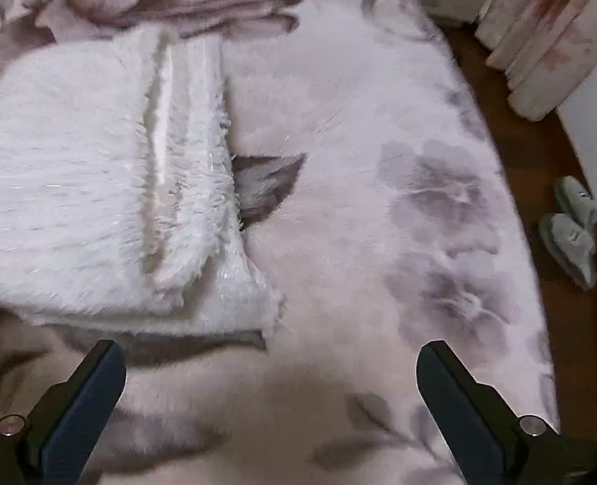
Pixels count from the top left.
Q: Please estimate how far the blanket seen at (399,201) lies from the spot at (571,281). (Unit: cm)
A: 87.0 cm
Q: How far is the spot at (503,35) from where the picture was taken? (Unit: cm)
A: 96.7 cm
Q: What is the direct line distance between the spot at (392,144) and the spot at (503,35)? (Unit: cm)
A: 103.8 cm
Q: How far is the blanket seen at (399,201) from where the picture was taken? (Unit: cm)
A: 27.7 cm
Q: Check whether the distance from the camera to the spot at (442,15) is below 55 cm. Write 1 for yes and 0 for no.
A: 0
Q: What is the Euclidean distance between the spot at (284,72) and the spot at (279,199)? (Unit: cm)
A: 12.3 cm
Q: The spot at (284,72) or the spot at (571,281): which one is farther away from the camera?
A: the spot at (571,281)
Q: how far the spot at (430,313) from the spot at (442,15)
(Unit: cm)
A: 136.1 cm
